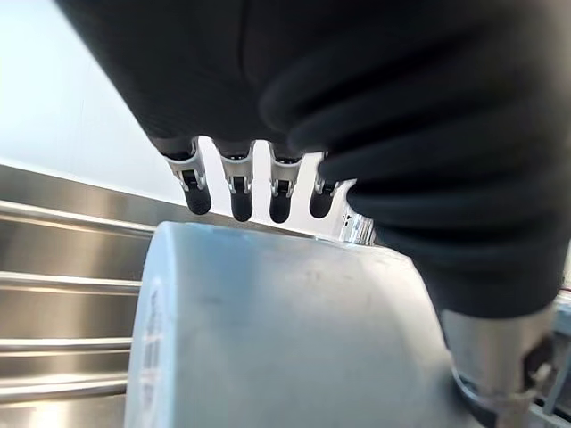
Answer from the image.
[request] Distance of the cup at (285, 329) from the lens in cm?
[reply] 6.8
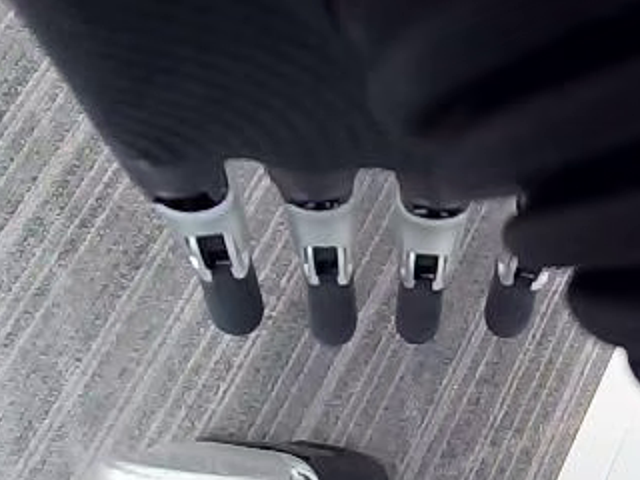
[request] Distance of the surface at (503, 331) from the lens in cm?
[reply] 17.5
